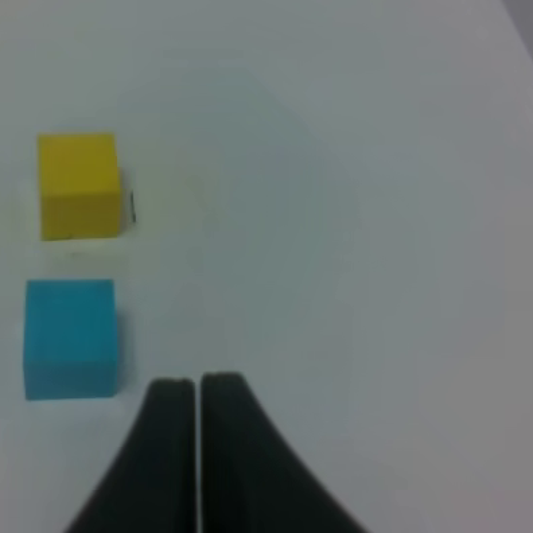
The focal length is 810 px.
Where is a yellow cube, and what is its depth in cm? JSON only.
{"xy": [77, 163], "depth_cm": 39.5}
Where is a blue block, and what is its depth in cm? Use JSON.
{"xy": [72, 325], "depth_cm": 34.2}
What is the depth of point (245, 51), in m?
0.515
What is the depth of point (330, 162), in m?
0.461
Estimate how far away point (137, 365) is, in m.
0.373
